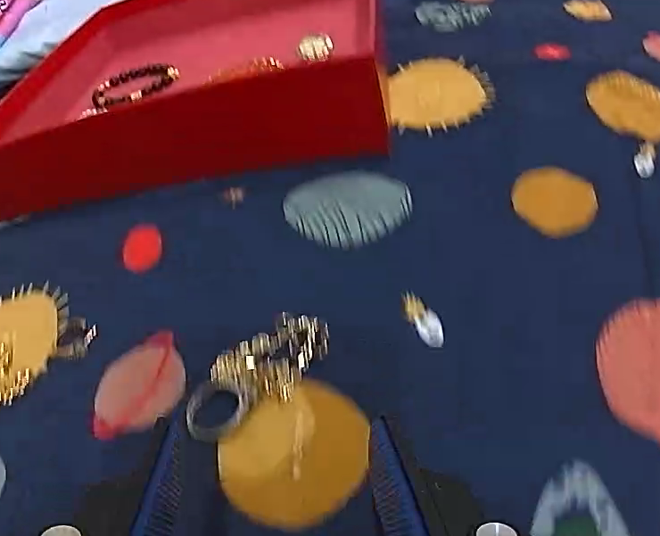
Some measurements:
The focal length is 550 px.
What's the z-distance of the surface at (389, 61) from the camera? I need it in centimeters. 30.7 cm.
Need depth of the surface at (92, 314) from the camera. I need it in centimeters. 21.1 cm.
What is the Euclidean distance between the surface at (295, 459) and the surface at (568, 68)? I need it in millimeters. 249 mm.
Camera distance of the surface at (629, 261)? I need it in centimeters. 17.3 cm.
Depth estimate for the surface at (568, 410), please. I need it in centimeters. 14.2 cm.
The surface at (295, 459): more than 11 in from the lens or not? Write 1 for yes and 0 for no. 0
